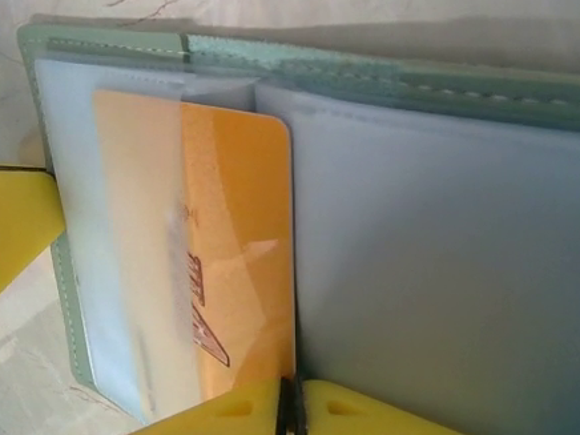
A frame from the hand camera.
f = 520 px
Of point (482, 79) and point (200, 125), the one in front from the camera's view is point (482, 79).
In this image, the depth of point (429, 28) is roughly 6.8 cm.
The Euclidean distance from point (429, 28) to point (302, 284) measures 4.4 cm.
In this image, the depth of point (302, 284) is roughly 8.8 cm.
